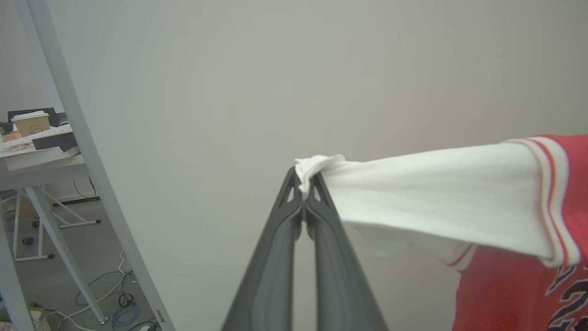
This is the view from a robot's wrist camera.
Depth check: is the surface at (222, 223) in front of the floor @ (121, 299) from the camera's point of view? yes
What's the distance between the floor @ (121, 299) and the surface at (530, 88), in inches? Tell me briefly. From the floor @ (121, 299) to the surface at (530, 88) it is 58.1 in.
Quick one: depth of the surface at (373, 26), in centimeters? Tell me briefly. Seen from the camera, the surface at (373, 26) lies at a depth of 30.9 cm.
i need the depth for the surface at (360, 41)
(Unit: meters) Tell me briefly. The surface at (360, 41) appears at a camera distance of 0.313 m.
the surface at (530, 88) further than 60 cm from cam no
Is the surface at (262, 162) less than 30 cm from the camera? no
